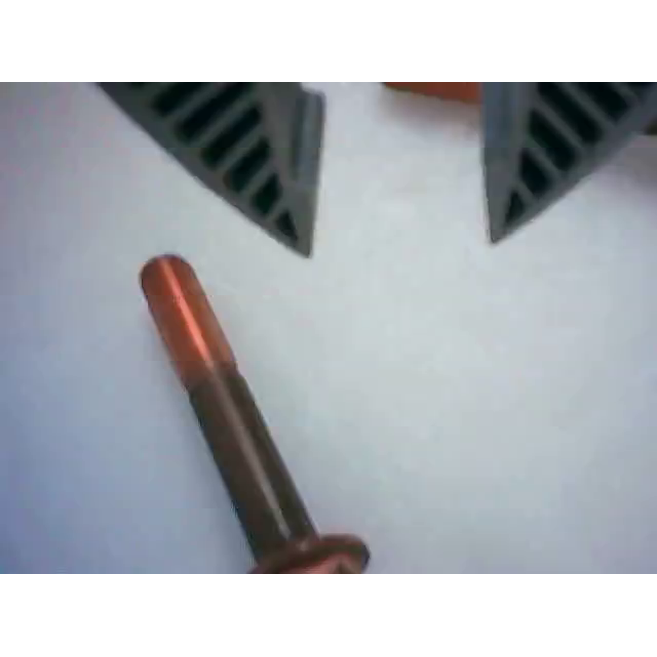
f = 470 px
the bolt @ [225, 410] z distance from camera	15.2 centimetres
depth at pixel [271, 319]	17.6 centimetres
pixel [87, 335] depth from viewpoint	18.3 centimetres
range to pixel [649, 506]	20.9 centimetres
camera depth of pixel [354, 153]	14.6 centimetres
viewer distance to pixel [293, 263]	16.5 centimetres
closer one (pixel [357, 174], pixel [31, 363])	pixel [357, 174]
